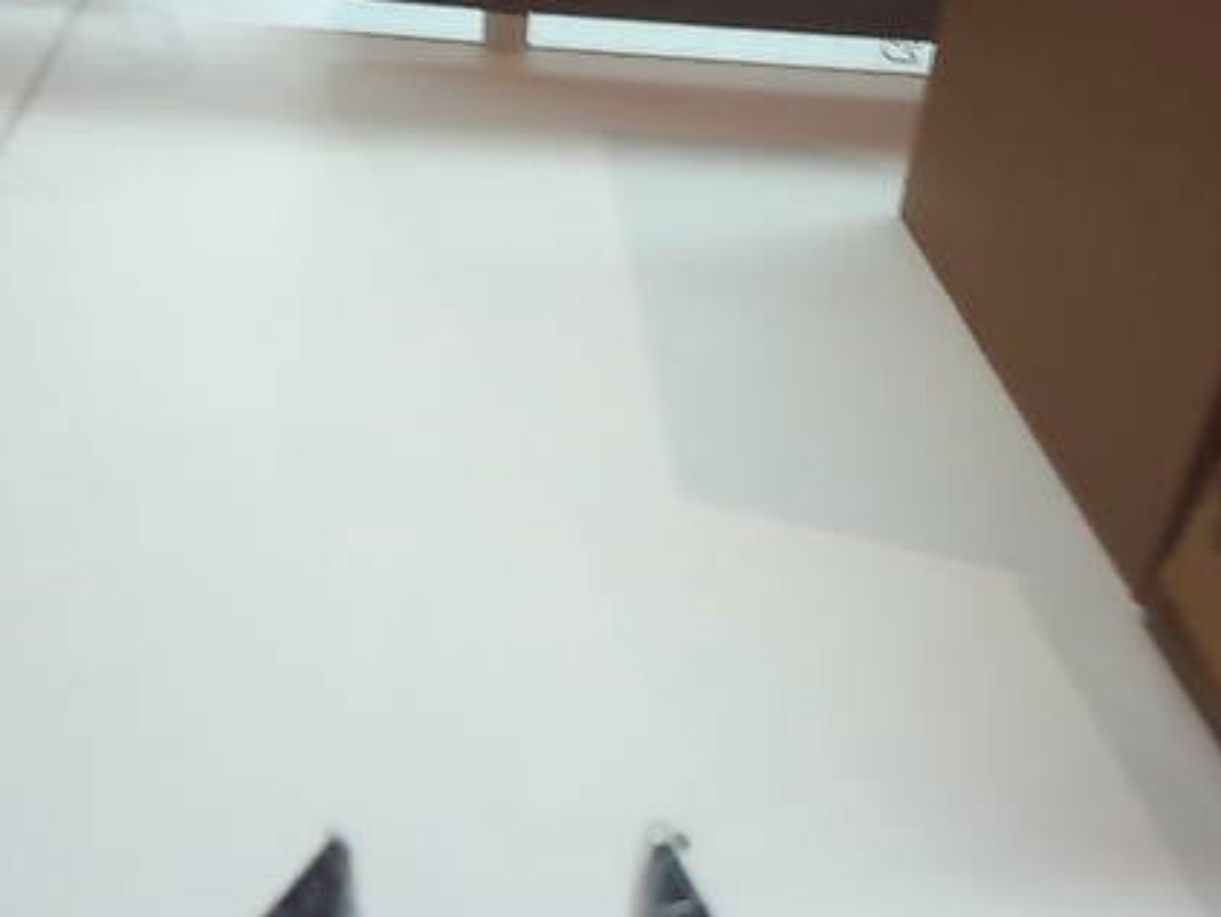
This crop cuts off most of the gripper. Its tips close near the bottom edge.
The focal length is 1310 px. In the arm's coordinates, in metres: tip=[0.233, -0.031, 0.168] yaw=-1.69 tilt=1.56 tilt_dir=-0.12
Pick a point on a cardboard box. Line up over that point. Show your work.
Cardboard box: at (1216, 198)
Spot straight below the gripper: below the picture
Error right in the picture ≈ 0.159 m
Error up in the picture ≈ 0.245 m
Picture right, in the arm's axes = (cos(yaw), sin(yaw)) = (cos(-1.69), sin(-1.69)) = (-0.119, -0.993)
Picture up, in the arm's axes = (-sin(yaw), cos(yaw)) = (0.993, -0.119)
Move = error right × picture right + error up × picture up = 0.159 × (-0.119, -0.993) + 0.245 × (0.993, -0.119) = (0.224, -0.187) m
Target = tip + move = (0.233, -0.031) + (0.224, -0.187) = (0.457, -0.218) m
Distance to move = √(0.224² + (-0.187)²) = 0.292 m
Lined up already (within 0.02 m)? 0.292 ≥ 0.02, so no
